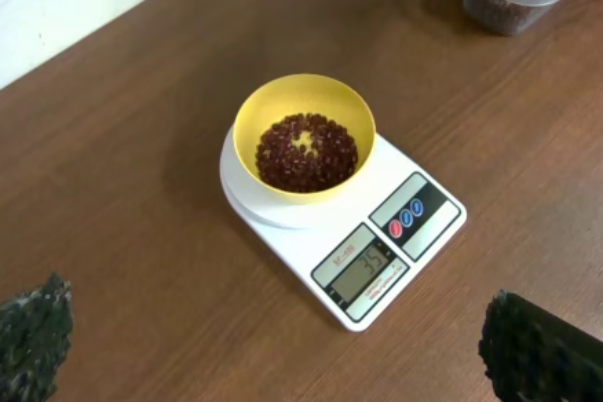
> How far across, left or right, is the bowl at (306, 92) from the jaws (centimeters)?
2.0 cm to the right
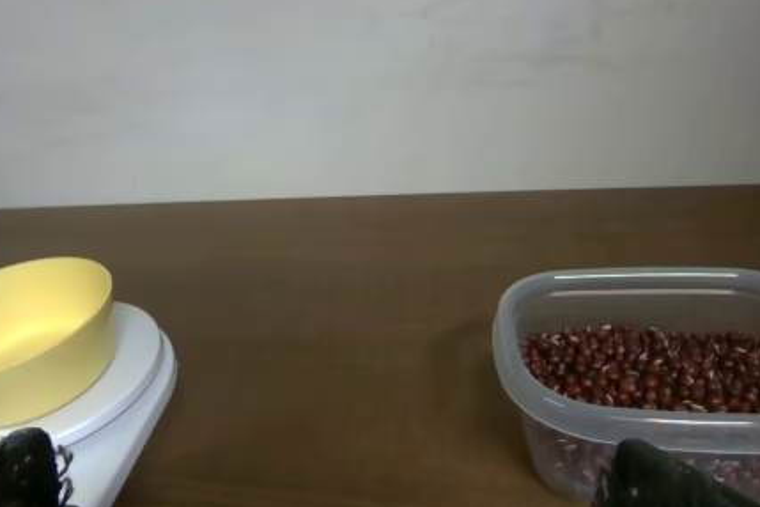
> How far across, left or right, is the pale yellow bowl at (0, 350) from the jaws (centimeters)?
21.8 cm to the left
